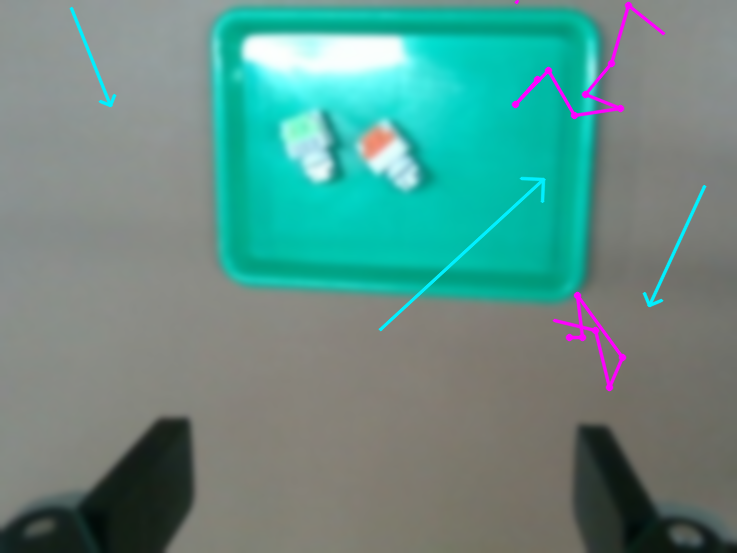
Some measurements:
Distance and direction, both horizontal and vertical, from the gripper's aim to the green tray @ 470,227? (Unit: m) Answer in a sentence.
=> The horizontal and vertical correction to target the green tray @ 470,227 is 0.052 metres to the right and 0.014 metres up.
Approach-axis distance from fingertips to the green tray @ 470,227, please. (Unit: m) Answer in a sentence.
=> Only counting the approach direction, the green tray @ 470,227 is forward of the fingertip plane by 0.443 metres.
